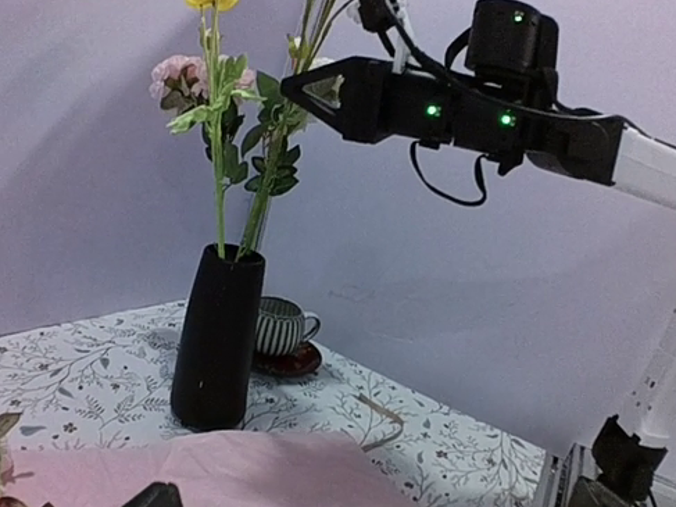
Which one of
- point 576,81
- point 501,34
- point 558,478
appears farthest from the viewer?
point 576,81

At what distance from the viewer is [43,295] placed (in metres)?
0.612

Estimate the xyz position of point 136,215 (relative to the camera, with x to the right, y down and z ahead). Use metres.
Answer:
(-0.328, -0.063, 0.724)

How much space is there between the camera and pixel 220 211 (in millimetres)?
505

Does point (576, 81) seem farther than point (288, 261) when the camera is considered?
No

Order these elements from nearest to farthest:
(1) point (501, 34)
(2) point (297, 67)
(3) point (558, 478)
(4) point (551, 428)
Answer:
1. (1) point (501, 34)
2. (2) point (297, 67)
3. (3) point (558, 478)
4. (4) point (551, 428)

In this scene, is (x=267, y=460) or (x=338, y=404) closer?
(x=267, y=460)

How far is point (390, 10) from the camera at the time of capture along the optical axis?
1.097 feet

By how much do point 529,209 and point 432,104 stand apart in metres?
0.442

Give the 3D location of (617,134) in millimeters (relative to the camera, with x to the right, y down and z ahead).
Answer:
(224, -100, 329)

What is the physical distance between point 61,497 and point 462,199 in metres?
0.702

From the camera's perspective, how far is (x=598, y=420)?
26.42 inches

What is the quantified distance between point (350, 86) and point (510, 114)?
4.84 inches

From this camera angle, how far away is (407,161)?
815 mm

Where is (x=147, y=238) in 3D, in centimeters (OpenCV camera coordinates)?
(-32.3, -2.8, 76.1)

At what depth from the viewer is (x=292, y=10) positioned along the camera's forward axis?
2.786 feet

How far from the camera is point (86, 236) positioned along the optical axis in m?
0.654

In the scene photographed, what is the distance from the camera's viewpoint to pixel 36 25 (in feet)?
1.534

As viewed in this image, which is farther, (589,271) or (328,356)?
(328,356)

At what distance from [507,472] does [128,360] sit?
21.97 inches

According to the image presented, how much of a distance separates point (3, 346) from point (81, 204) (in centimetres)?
23.3

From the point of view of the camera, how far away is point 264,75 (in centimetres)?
52.9

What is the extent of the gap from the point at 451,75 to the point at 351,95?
79 mm
